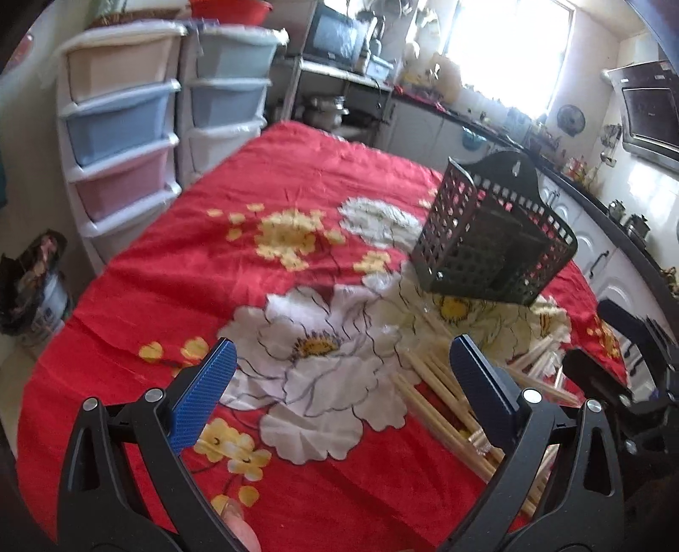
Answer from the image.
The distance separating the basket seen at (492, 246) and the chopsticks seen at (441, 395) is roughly fourteen centimetres.
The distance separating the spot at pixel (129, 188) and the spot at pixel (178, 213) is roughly forty-eight centimetres.
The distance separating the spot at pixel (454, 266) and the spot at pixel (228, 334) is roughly twenty centimetres.
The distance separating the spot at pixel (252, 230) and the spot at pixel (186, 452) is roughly twenty centimetres.
